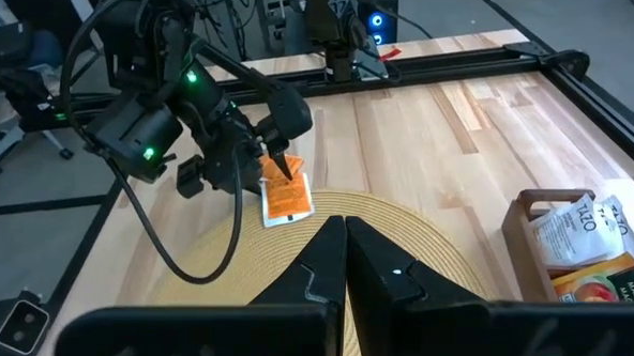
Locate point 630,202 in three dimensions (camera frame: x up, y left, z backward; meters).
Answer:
(-0.030, -0.374, -0.411)

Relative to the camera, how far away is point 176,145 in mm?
600

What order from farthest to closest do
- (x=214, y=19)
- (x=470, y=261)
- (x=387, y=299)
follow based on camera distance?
(x=214, y=19) → (x=470, y=261) → (x=387, y=299)

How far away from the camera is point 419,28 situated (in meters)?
2.66

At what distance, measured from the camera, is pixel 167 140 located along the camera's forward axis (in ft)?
1.14

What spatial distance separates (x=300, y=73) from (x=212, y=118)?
35.6 cm

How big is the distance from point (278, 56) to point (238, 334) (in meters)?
2.78

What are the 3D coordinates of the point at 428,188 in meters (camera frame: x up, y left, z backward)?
(-0.014, -0.149, -0.463)

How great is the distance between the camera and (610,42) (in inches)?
94.23

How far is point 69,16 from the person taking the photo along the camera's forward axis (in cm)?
296.5

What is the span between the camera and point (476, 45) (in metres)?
0.73

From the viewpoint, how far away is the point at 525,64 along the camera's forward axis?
0.63 metres

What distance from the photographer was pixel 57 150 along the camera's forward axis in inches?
85.08

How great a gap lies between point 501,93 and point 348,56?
27.6cm

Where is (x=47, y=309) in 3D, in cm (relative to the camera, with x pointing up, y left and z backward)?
(-14.6, 29.7, -38.0)

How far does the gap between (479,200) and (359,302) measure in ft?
1.32

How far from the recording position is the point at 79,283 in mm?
417

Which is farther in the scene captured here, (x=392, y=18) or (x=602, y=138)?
(x=392, y=18)

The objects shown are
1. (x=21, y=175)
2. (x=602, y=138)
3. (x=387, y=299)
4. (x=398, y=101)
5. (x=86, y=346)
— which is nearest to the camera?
(x=86, y=346)

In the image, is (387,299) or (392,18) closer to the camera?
(387,299)

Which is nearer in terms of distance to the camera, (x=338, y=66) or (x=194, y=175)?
(x=194, y=175)

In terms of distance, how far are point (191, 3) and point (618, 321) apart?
0.37m

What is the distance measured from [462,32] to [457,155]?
105.15 inches
